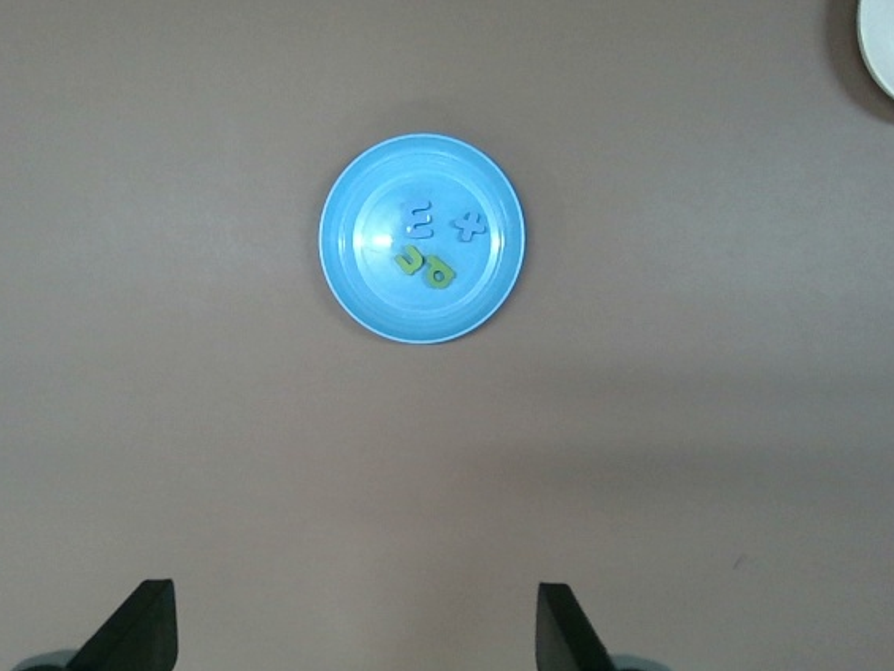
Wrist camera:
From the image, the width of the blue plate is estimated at 198 millimeters.
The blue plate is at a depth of 610 millimeters.
